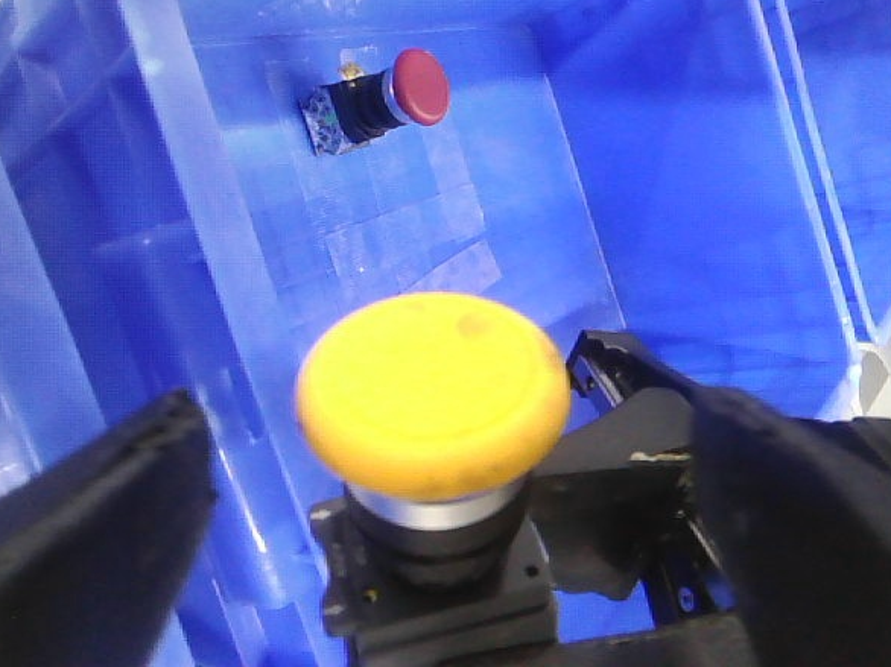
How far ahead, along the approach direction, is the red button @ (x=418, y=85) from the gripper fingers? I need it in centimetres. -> 26.9
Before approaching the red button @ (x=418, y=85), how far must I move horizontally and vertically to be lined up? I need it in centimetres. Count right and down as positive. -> (-1.0, -3.0)
